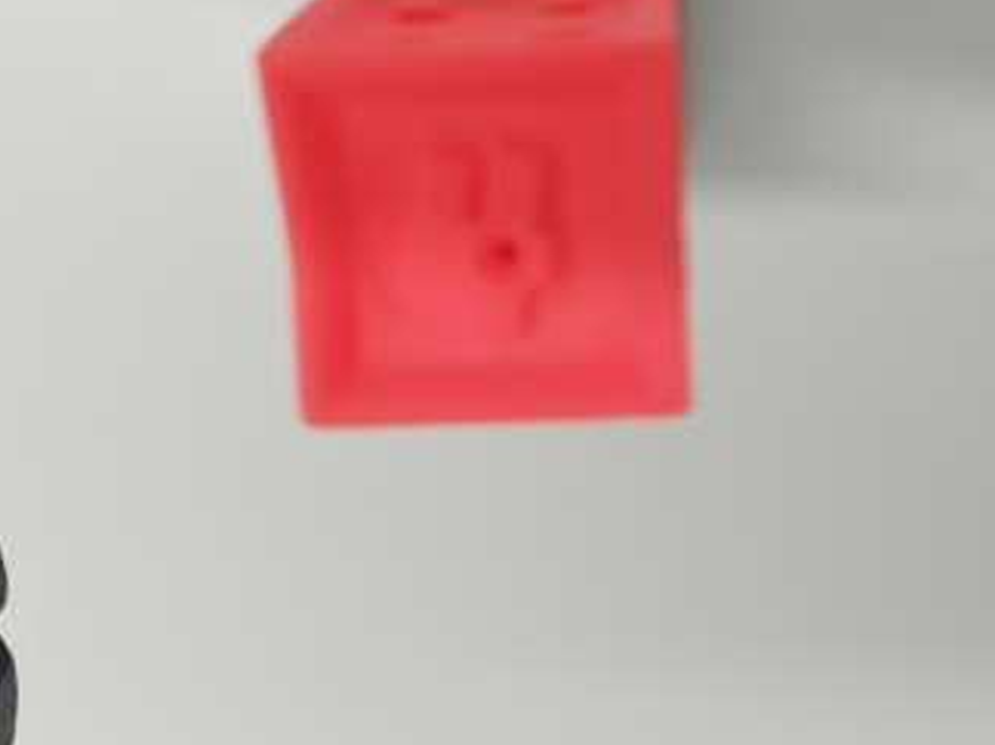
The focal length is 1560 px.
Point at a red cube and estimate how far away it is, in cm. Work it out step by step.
Pixel: (472, 121)
Edge pixels: (284, 199), (681, 190)
Size in the image = sqrt((681 - 284)^2 + (199 - 190)^2) = 397 px
Actual size ≈ 5.2 cm
Depth = focal length * actual size / size in the image = 1560 * 5.2 / 397 = 20.4 cm
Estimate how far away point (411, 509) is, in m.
0.337
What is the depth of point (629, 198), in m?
0.206
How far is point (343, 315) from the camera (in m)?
0.211
